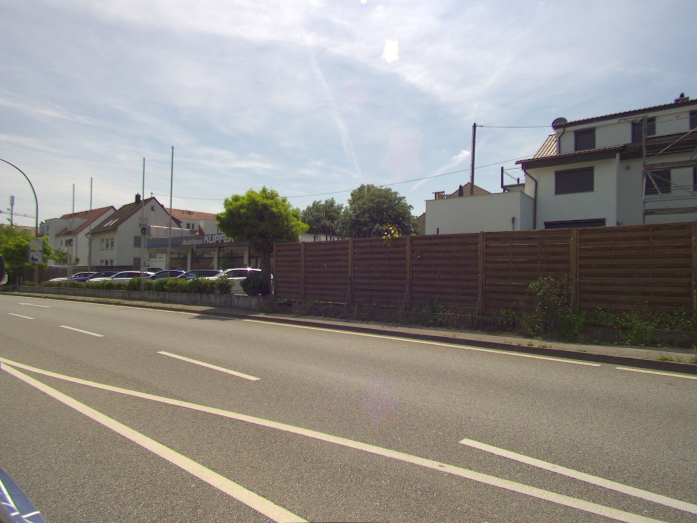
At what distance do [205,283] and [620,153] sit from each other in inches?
805

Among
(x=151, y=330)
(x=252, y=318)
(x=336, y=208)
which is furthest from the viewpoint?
(x=336, y=208)

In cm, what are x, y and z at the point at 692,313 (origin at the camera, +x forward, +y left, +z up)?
(740, -576, -84)

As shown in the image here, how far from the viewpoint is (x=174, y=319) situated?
13.4m

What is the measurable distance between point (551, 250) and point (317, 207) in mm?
53324

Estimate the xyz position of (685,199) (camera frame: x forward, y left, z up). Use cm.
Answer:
(2053, -1569, 279)

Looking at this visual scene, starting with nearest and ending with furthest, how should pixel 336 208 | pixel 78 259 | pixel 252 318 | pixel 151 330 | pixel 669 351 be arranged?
pixel 669 351 → pixel 151 330 → pixel 252 318 → pixel 336 208 → pixel 78 259

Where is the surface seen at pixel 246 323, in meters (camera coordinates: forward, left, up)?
(12.07, 2.86, -1.68)

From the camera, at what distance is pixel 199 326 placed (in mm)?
11549

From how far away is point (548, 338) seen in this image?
26.9 ft

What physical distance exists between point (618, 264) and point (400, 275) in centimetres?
468

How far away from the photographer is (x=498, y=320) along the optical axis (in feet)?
30.1

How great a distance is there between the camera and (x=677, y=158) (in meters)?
20.8

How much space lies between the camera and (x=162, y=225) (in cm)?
6071

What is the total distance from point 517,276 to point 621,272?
1.86 m

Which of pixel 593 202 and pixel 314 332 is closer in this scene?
pixel 314 332

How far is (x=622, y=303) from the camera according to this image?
806 cm

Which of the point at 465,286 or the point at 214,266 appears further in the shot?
the point at 214,266

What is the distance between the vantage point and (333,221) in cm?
6111

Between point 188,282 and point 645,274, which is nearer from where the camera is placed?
point 645,274

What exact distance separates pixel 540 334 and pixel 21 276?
1640 inches

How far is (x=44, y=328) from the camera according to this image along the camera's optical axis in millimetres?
11590

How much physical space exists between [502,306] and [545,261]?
1.28 metres
